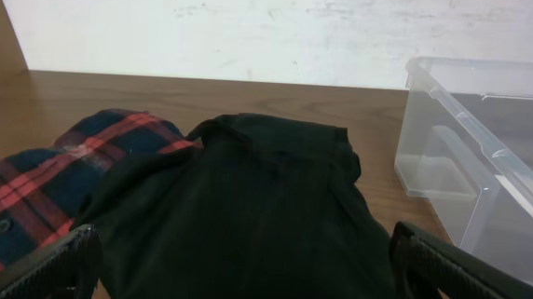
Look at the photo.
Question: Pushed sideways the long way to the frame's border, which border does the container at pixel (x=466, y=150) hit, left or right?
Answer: Left

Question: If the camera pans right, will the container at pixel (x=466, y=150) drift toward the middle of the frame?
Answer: Yes

